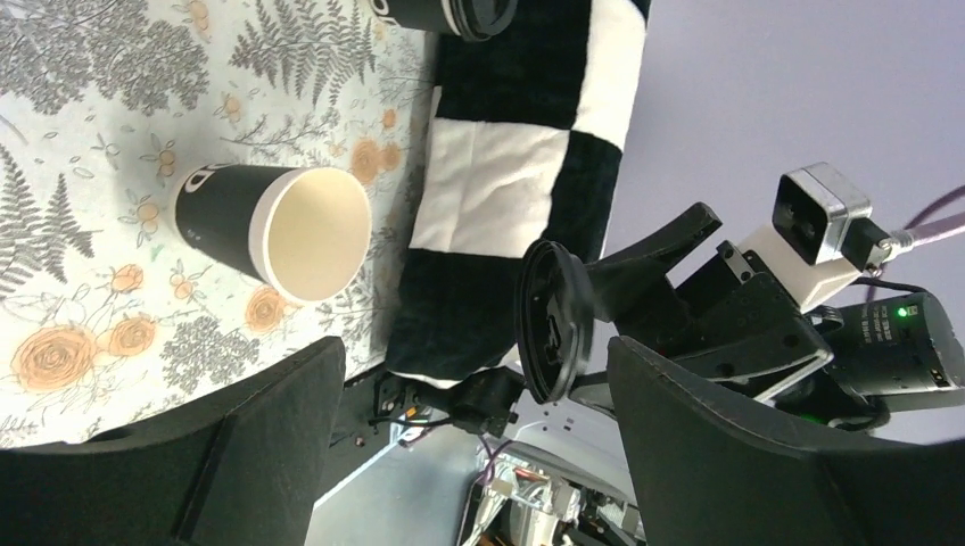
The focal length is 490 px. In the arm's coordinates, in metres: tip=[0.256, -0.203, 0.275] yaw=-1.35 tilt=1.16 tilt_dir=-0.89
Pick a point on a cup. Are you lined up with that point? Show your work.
Cup: at (313, 228)
Where the gripper would land if lowered vertically: (26, 214)
Gap right in the picture ≈ 0.108 m
Gap up in the picture ≈ -0.029 m
Picture right, in the arm's axes = (cos(yaw), sin(yaw)) = (cos(-1.35), sin(-1.35)) = (0.219, -0.976)
Picture up, in the arm's axes = (-sin(yaw), cos(yaw)) = (0.976, 0.219)
Move = gap right * picture right + gap up * picture up = 0.108 * (0.219, -0.976) + (-0.029) * (0.976, 0.219) = (-0.005, -0.112) m
Target = tip + move = (0.256, -0.203) + (-0.005, -0.112) = (0.251, -0.315) m
Length of the move = sqrt((-0.005)^2 + (-0.112)^2) = 0.112 m
Lined up (within 0.02 m)? 0.112 >= 0.02, so no
